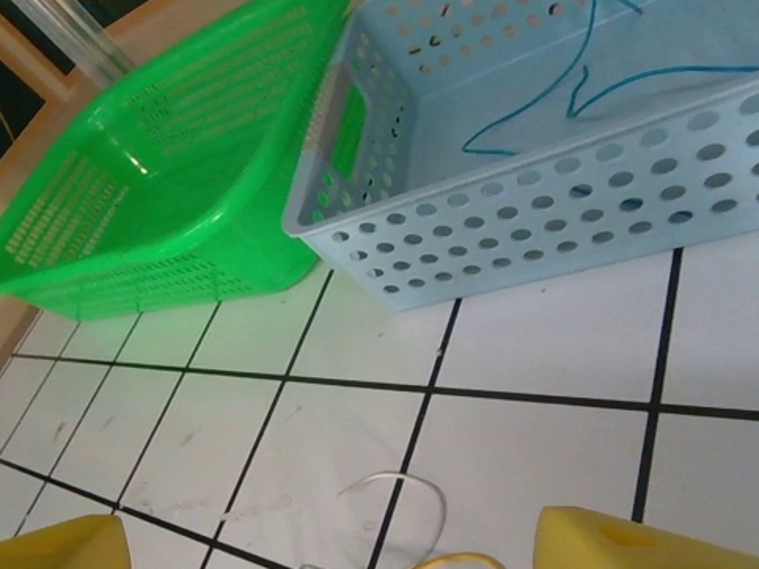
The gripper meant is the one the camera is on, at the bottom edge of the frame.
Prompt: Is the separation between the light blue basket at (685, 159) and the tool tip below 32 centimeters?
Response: yes

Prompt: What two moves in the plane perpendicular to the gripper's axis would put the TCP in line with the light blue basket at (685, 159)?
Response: right by 13.1 centimeters, then up by 2.4 centimeters

